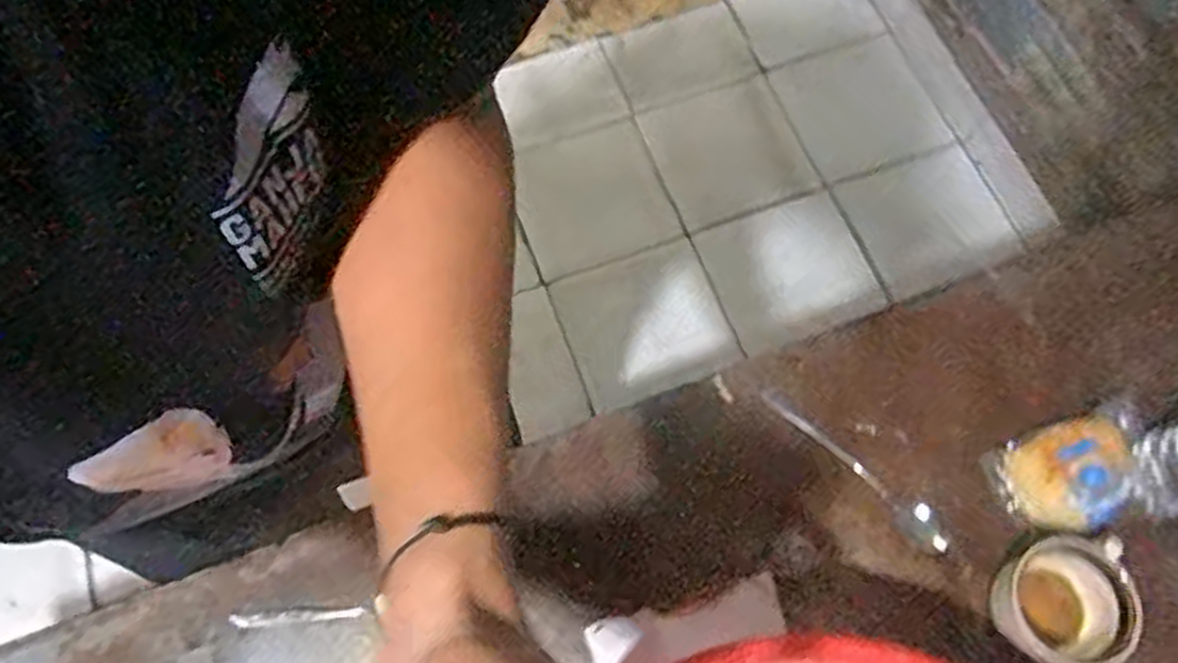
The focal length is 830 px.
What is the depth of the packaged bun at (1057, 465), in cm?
68.1
